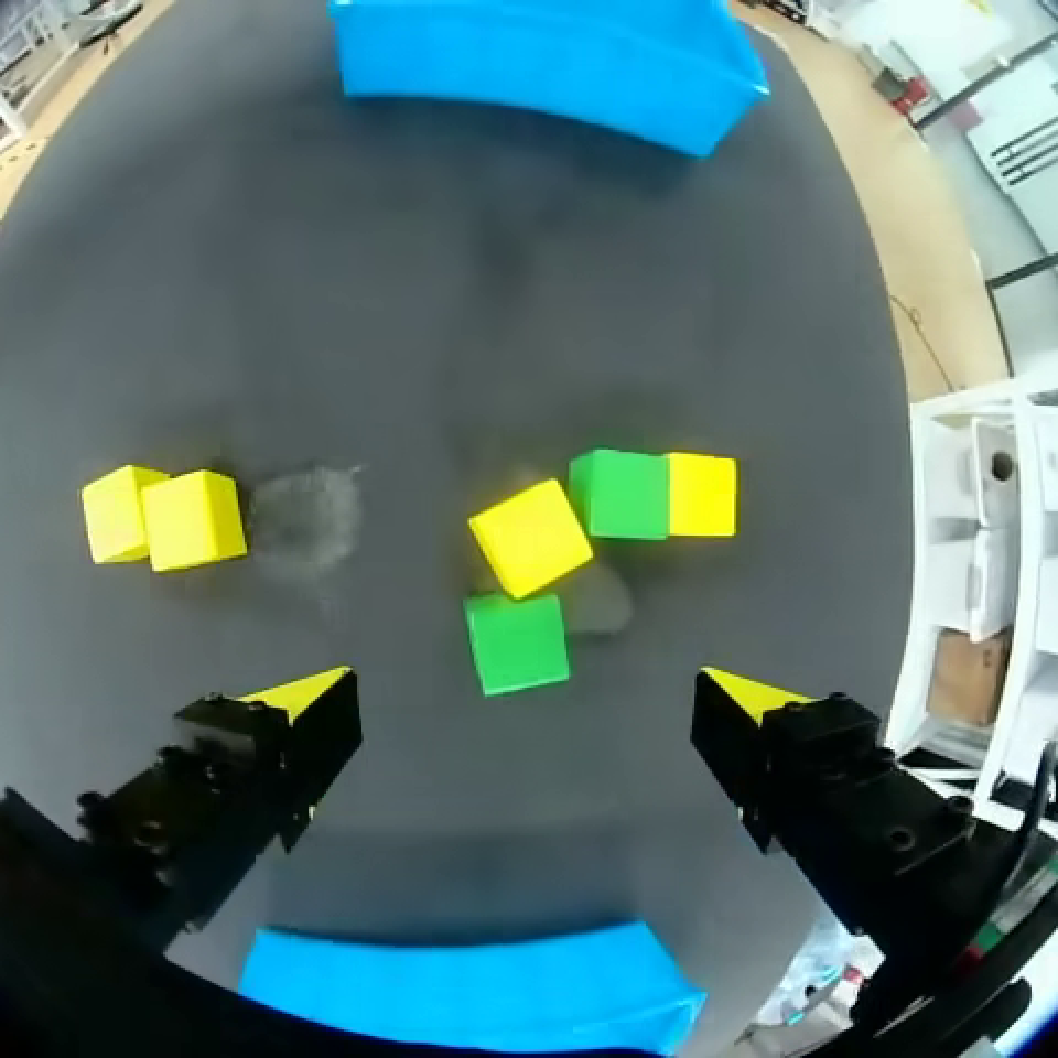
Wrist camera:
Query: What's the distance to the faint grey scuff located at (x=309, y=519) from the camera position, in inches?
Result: 6.3 inches
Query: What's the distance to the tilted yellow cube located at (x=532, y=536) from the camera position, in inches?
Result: 5.8 inches
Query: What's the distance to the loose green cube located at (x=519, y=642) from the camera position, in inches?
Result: 5.7 inches
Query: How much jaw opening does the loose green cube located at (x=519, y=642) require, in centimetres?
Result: 3.0 centimetres
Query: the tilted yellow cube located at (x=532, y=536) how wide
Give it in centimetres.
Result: 3.2 centimetres
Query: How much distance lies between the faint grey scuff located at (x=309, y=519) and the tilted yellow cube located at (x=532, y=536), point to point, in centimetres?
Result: 8.5 centimetres
